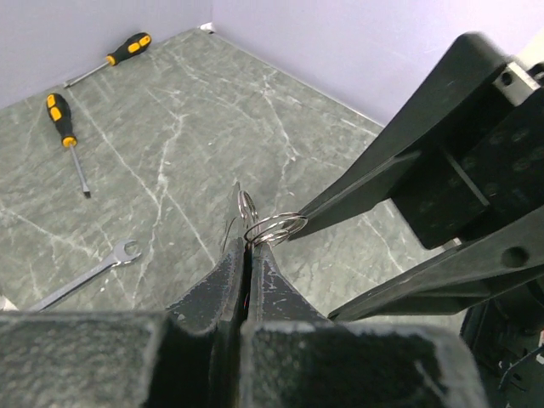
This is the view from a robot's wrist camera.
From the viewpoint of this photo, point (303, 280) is 457 millimetres away.
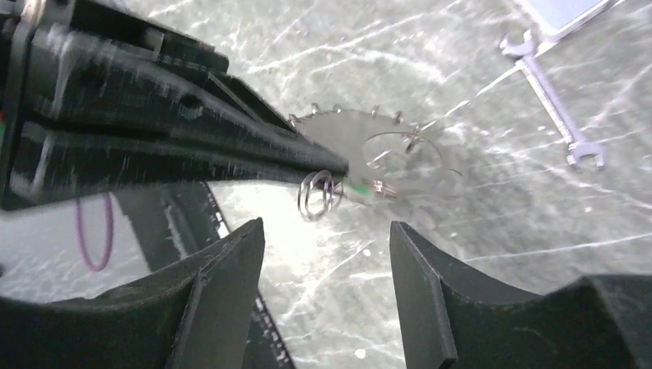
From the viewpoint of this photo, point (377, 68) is 426 millimetres away.
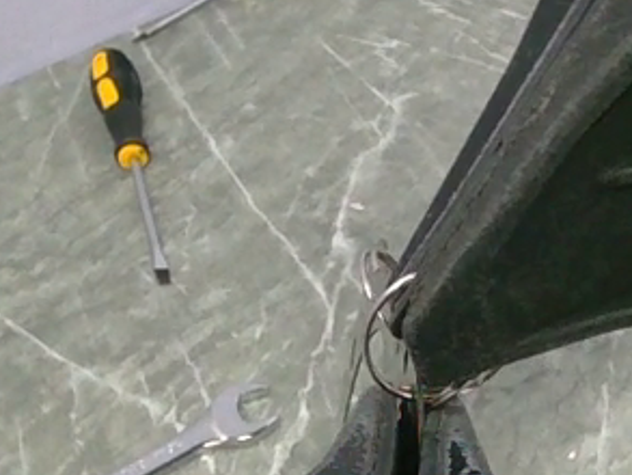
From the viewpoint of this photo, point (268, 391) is 459 millimetres away.
